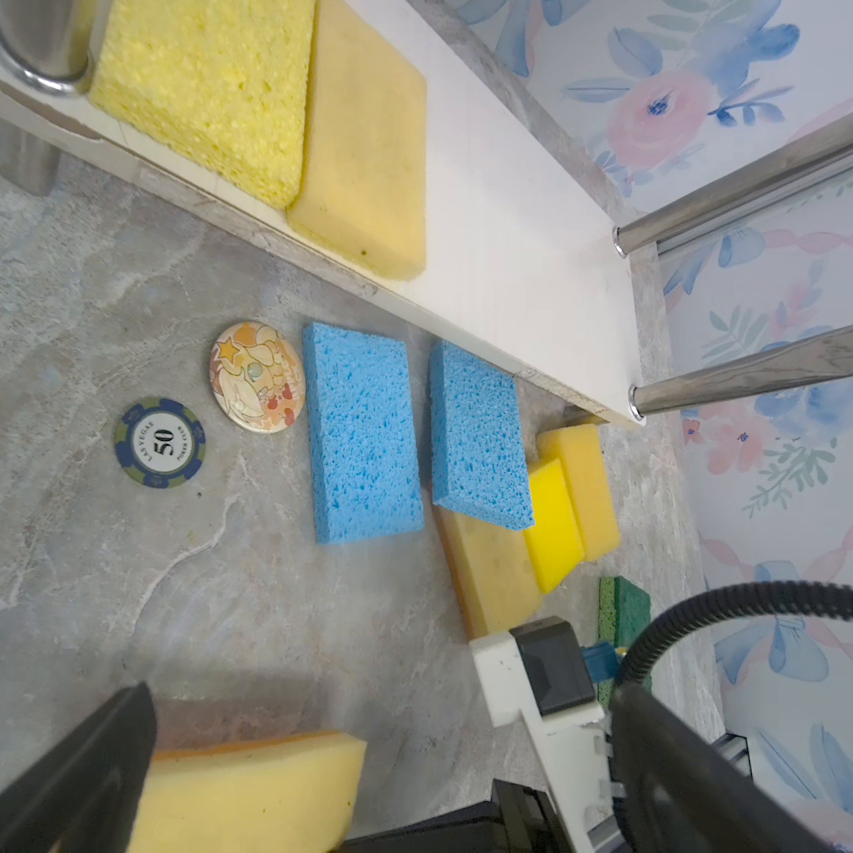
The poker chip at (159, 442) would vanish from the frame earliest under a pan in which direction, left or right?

right

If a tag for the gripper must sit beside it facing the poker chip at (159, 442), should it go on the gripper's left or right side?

left

